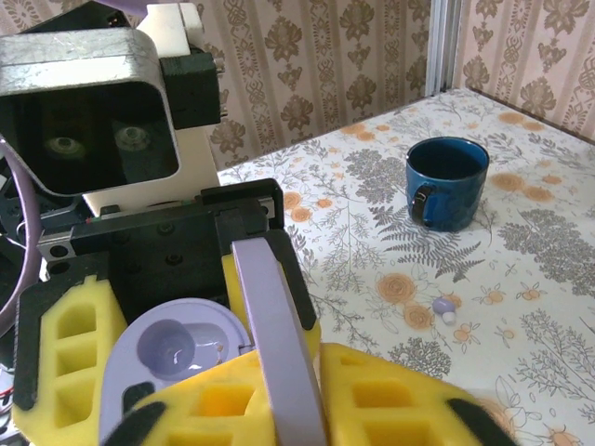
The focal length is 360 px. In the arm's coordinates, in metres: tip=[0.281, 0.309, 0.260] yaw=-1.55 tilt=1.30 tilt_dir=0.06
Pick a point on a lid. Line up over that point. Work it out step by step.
Lid: pixel (280, 335)
Spot straight below the gripper: (304, 360)
Offset right in the image ≈ -0.001 m
Offset up in the image ≈ -0.010 m (measured parallel to the ground, though from here the point appears above the landing spot)
Image right, in the arm's axes = (cos(yaw), sin(yaw)) = (cos(-1.55), sin(-1.55)) = (0.021, -1.000)
Image up, in the arm's axes = (-sin(yaw), cos(yaw)) = (1.000, 0.021)
Move = offset right × image right + offset up × image up = -0.001 × (0.021, -1.000) + (-0.010) × (1.000, 0.021) = (-0.010, 0.001) m
New position = tip + move = (0.281, 0.309) + (-0.010, 0.001) = (0.271, 0.310) m
Length of the move = √((-0.010)² + 0.001²) = 0.010 m
Lined up already (within 0.02 m)? 0.010 < 0.02, so yes
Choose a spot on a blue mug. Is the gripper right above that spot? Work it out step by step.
Blue mug: pixel (446, 181)
Spot straight below the gripper: (304, 360)
Offset right in the image ≈ 0.136 m
Offset up in the image ≈ 0.269 m
Image right, in the arm's axes = (cos(yaw), sin(yaw)) = (cos(-1.55), sin(-1.55)) = (0.021, -1.000)
Image up, in the arm's axes = (-sin(yaw), cos(yaw)) = (1.000, 0.021)
Move = offset right × image right + offset up × image up = 0.136 × (0.021, -1.000) + 0.269 × (1.000, 0.021) = (0.272, -0.130) m
New position = tip + move = (0.281, 0.309) + (0.272, -0.130) = (0.553, 0.179) m
Length of the move = √(0.272² + (-0.130)²) = 0.301 m
Lined up (within 0.02 m)? 0.301 ≥ 0.02, so no
